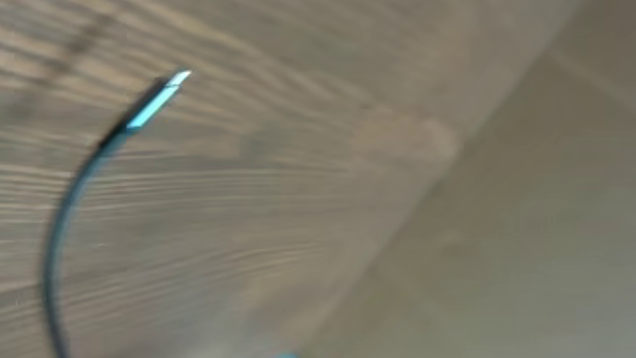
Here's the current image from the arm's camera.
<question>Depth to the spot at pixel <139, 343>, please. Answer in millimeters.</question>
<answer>Close to 449 mm.</answer>
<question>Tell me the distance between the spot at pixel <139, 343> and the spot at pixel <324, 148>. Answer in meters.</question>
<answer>Close to 0.220 m.</answer>
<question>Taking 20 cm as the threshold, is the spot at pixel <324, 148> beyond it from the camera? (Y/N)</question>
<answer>Y</answer>
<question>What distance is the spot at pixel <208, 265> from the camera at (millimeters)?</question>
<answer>About 450 mm.</answer>
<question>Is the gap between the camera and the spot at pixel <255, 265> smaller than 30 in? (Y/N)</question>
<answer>Y</answer>
